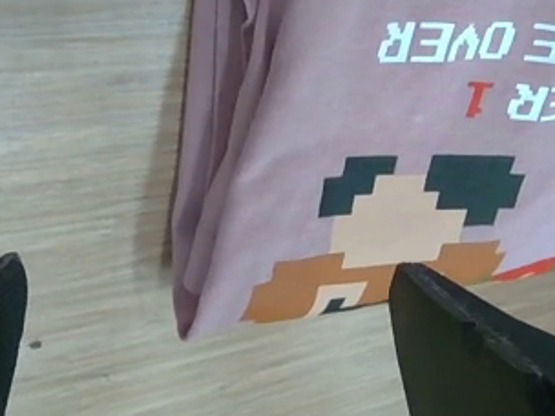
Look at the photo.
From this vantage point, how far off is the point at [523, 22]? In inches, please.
Depth: 9.3 inches.
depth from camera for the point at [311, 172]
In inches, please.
About 8.9 inches.
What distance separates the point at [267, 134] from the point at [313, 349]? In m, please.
0.155 meters or so.
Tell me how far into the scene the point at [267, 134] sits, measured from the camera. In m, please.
Around 0.209 meters.
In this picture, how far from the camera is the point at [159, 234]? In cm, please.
Estimated at 25.3 centimeters.
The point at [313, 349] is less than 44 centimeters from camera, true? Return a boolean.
True
